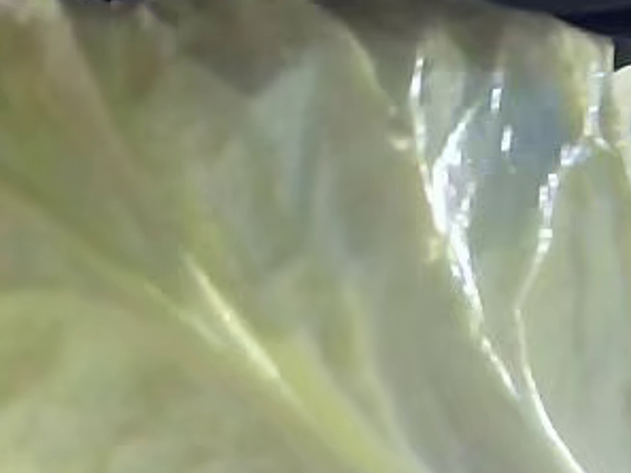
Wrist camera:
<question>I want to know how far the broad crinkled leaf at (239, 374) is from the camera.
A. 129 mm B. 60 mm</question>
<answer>B</answer>
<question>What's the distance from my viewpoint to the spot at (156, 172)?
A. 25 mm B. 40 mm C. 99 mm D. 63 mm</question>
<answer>D</answer>
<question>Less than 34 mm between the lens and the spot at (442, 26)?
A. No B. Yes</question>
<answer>A</answer>
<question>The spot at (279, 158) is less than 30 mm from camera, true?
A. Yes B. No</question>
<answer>B</answer>
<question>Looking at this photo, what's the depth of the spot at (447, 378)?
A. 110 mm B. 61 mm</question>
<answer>B</answer>
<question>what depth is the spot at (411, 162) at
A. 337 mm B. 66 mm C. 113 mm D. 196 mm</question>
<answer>B</answer>
